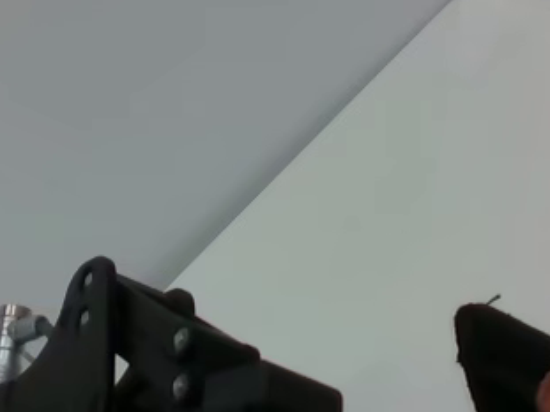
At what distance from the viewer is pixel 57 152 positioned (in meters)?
0.684

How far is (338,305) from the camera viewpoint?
608mm

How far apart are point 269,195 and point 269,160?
0.029m

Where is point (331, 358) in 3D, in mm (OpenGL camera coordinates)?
(30, -82, -581)

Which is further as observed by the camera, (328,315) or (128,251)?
(128,251)

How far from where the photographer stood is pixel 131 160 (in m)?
0.707

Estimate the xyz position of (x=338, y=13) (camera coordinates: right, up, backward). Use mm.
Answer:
(44, 133, -737)

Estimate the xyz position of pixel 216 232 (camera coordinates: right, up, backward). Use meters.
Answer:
(-0.041, -0.019, -0.752)

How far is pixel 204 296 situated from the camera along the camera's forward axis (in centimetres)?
69.6

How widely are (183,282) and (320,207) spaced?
0.112m

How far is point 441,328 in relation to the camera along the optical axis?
543 millimetres

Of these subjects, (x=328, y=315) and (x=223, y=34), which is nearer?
(x=328, y=315)

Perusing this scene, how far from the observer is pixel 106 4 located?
66.6 centimetres

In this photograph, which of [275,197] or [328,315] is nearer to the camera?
[328,315]

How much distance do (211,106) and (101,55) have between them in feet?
0.281

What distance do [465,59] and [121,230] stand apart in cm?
25.4

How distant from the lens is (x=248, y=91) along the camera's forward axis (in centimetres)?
72.7

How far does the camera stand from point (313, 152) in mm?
739

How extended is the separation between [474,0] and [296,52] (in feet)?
0.421

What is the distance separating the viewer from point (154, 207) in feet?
2.381

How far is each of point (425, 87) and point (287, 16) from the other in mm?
104
